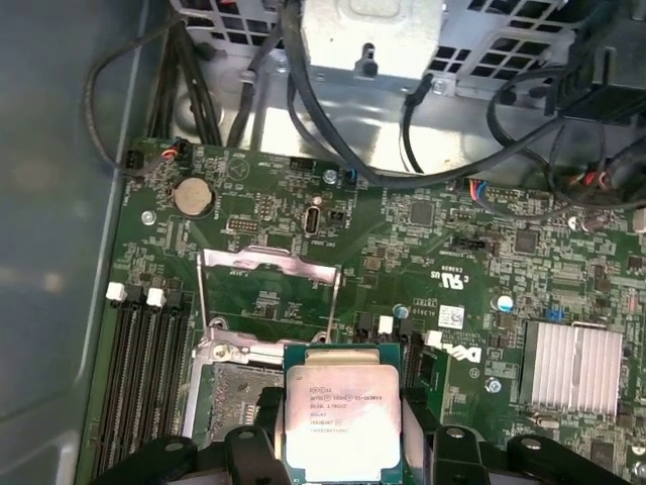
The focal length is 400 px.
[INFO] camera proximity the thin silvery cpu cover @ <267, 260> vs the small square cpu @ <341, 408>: small square cpu
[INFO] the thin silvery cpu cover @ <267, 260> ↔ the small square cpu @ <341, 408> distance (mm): 92
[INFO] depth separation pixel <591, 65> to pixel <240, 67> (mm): 92
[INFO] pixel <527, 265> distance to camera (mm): 215
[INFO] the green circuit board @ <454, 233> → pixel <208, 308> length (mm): 138
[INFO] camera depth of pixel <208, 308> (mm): 213
